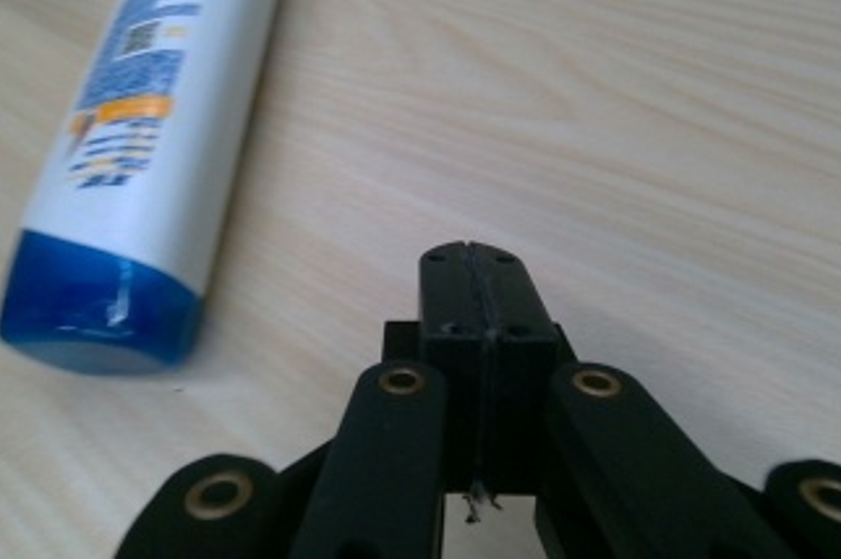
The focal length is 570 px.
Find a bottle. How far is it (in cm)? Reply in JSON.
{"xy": [150, 139], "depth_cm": 15.4}
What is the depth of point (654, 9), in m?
0.191
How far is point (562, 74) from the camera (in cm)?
18.4
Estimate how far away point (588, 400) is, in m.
0.066
